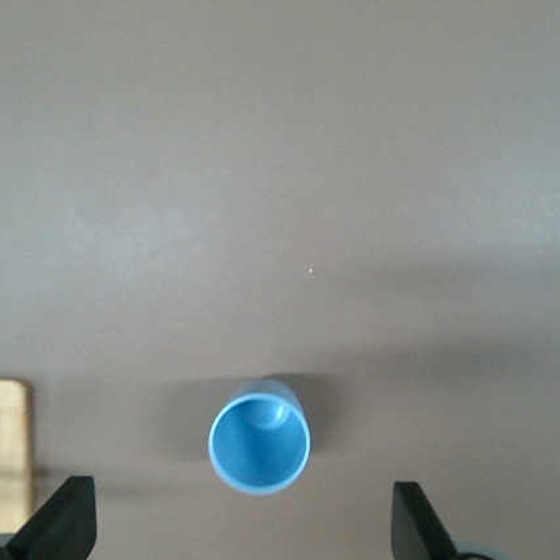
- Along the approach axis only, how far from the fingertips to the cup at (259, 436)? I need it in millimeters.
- around 310 millimeters
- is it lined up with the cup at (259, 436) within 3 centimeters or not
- no
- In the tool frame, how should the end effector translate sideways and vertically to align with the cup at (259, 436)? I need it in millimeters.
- left: 6 millimeters, down: 78 millimeters
